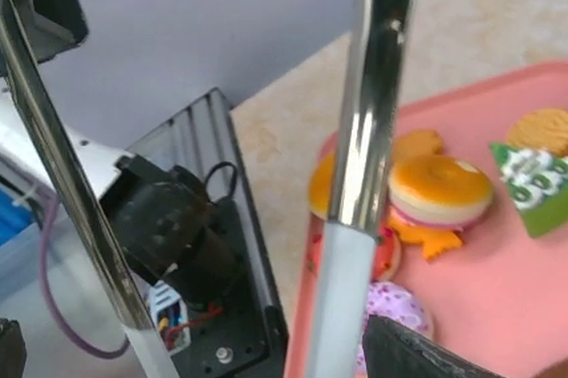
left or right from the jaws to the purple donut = right
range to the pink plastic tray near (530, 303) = 36 cm
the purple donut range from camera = 38 cm
